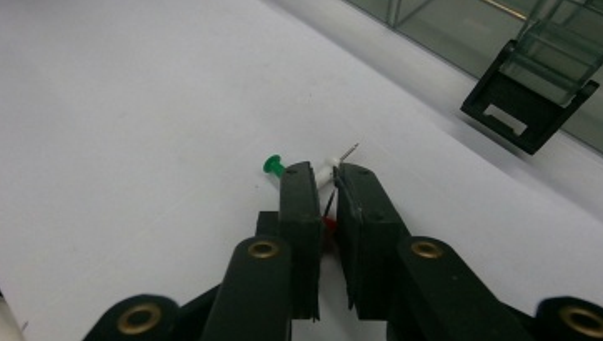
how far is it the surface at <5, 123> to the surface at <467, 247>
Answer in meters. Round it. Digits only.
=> 0.17
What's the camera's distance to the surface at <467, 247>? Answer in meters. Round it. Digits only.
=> 0.11
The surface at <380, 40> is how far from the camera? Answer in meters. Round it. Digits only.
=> 0.15
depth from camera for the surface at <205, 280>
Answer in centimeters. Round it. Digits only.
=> 11
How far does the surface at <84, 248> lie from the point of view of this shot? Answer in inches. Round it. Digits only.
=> 4
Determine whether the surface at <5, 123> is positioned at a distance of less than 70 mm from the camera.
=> no
